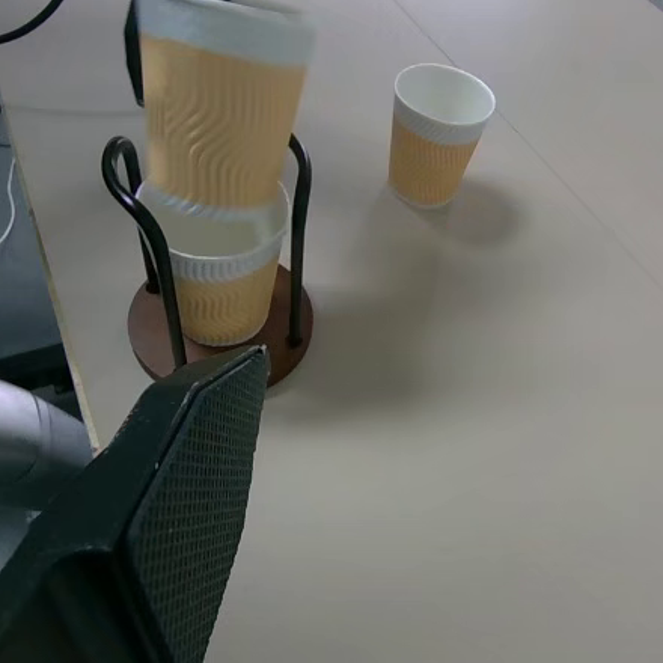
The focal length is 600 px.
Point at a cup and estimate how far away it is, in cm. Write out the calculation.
Pixel: (443, 104)
Endpoints: (436, 206), (447, 67)
Size in the image = √((447 - 436)² + (206 - 67)²) = 139 px
Physical size ≈ 10.2 cm
Distance = focal length · physical size / size in the image = 600 · 10.2 / 139 = 44.0 cm
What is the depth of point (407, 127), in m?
0.404
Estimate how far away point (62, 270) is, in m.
0.354
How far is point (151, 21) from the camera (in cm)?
21.7
